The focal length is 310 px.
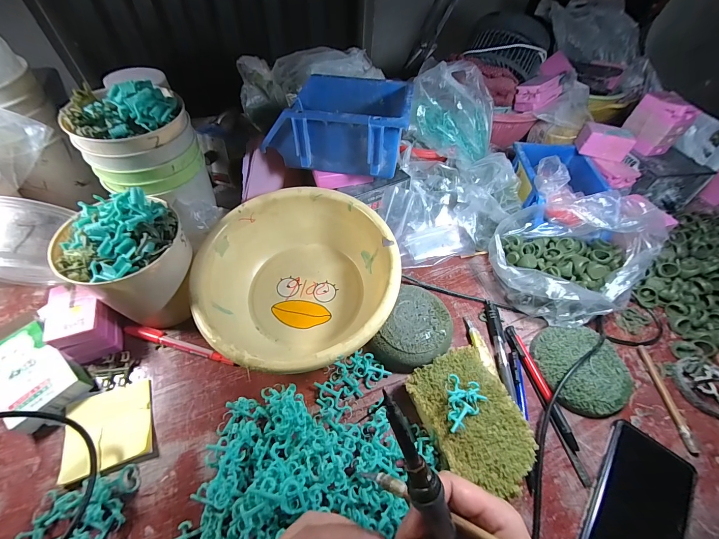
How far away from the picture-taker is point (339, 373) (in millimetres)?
358

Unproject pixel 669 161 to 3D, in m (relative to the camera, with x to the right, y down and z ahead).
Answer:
(0.515, -0.180, 0.516)

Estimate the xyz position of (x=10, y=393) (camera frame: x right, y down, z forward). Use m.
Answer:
(-0.343, 0.121, 0.305)

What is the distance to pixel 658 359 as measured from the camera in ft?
1.292

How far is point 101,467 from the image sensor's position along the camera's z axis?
0.951 feet

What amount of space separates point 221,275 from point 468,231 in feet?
1.155

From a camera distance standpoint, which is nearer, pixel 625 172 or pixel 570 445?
pixel 570 445

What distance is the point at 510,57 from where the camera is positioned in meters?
0.560

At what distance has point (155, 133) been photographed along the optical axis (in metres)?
0.313

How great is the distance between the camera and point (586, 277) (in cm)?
41.1

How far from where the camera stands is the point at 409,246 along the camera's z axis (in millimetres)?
468

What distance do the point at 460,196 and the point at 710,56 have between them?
12.22 inches

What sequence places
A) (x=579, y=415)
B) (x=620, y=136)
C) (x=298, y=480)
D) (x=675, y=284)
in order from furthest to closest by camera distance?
(x=620, y=136) → (x=675, y=284) → (x=579, y=415) → (x=298, y=480)

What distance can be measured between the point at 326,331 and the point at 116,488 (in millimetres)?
242

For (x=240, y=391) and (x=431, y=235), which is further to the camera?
(x=431, y=235)

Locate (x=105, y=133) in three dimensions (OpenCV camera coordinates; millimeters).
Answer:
(-247, -132, 302)

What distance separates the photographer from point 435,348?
0.355 metres

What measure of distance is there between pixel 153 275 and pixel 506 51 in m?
0.659

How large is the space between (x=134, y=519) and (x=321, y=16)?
132.6 centimetres

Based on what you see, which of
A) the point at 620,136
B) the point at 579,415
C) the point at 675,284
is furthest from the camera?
the point at 620,136

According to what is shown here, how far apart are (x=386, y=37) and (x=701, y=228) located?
1.011 m

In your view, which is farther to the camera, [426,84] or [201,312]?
[426,84]

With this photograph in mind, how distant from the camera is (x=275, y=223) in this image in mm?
421
